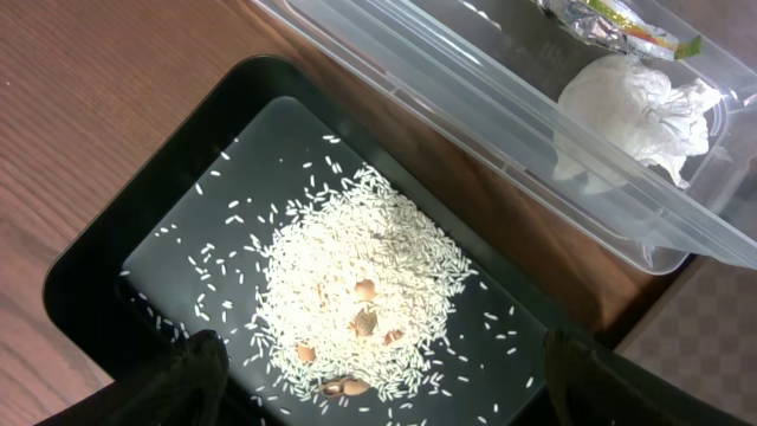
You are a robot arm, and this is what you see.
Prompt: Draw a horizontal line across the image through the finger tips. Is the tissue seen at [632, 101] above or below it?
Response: above

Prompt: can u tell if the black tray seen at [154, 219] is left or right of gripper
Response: left

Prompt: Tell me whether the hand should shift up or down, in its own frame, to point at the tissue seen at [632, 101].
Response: up

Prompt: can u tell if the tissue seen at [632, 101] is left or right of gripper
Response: right

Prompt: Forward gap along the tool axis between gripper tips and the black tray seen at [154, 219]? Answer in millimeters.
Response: roughly 141 millimeters

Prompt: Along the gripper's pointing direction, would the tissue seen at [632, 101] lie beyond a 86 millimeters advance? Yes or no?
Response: yes

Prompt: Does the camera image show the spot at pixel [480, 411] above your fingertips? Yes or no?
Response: no

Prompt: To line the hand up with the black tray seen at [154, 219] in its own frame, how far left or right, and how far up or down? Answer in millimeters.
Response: left 141 millimeters, then down 35 millimeters

